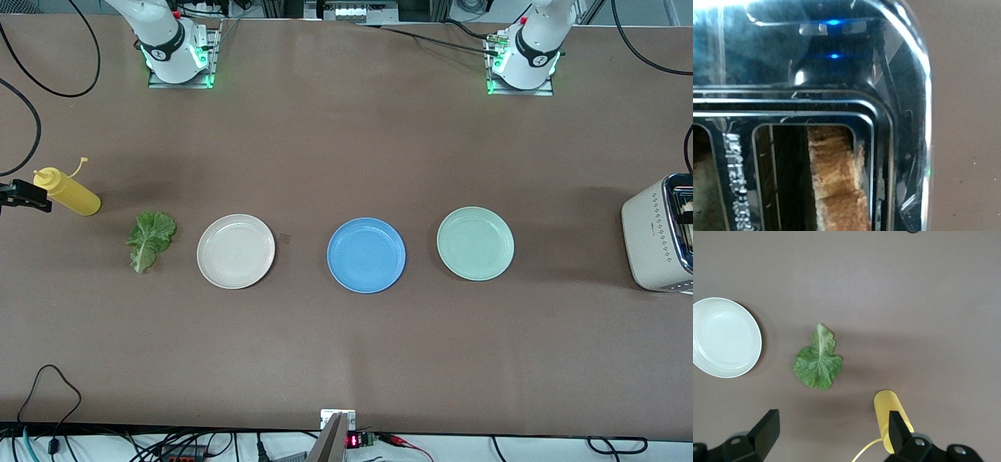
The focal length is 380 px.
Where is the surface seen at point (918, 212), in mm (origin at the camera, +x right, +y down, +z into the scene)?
(29, 39, 150)

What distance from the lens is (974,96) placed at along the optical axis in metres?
0.321

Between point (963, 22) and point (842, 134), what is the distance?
19.9 centimetres

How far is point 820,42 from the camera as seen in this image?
4.91 inches

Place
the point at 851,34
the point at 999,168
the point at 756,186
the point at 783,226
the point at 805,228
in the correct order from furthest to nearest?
the point at 999,168 → the point at 805,228 → the point at 783,226 → the point at 756,186 → the point at 851,34

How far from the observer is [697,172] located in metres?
0.165

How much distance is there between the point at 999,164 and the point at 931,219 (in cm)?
8.3

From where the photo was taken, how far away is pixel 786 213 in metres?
0.179

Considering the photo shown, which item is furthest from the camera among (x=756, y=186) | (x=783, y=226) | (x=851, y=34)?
(x=783, y=226)

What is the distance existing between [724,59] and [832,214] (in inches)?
2.39

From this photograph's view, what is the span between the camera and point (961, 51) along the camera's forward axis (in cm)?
31.0

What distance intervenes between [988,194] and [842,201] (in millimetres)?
270

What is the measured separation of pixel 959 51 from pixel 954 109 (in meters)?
0.049

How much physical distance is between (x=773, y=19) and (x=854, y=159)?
0.181 feet

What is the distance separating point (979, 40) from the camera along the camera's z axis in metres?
0.306

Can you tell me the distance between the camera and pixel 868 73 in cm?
12.8

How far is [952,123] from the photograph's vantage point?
329 millimetres

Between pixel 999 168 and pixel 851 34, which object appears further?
pixel 999 168

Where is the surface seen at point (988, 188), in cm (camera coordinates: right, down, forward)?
(13.4, 6.9, 34.9)

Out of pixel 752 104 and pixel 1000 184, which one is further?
pixel 1000 184

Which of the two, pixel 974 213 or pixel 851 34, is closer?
pixel 851 34

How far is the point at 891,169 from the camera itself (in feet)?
0.463

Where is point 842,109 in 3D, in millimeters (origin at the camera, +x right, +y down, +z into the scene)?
(-2, -2, 133)
